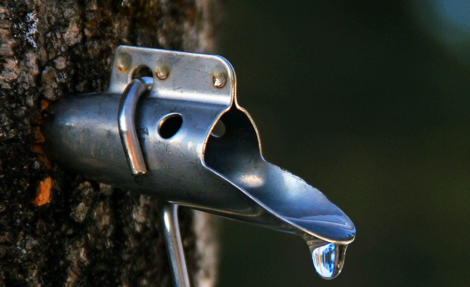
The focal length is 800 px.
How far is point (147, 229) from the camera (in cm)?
25.2
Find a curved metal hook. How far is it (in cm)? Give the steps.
Position in the image: (131, 124)
Edges: (131, 80), (134, 175)
Size in the image = sqrt((134 - 131)^2 + (175 - 80)^2) = 95 px
Physical size: about 2.2 cm
Distance = focal length * physical size / size in the image = 800 * 2.2 / 95 = 18.5 cm
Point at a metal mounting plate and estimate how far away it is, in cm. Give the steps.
Position in the image: (176, 75)
Edges: (113, 64), (234, 84)
Size in the image = sqrt((234 - 113)^2 + (84 - 64)^2) = 123 px
Physical size: about 3.1 cm
Distance = focal length * physical size / size in the image = 800 * 3.1 / 123 = 20.2 cm
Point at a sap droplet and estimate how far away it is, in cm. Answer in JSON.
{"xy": [329, 259], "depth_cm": 19.3}
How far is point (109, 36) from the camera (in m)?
0.230
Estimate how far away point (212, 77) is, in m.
0.195
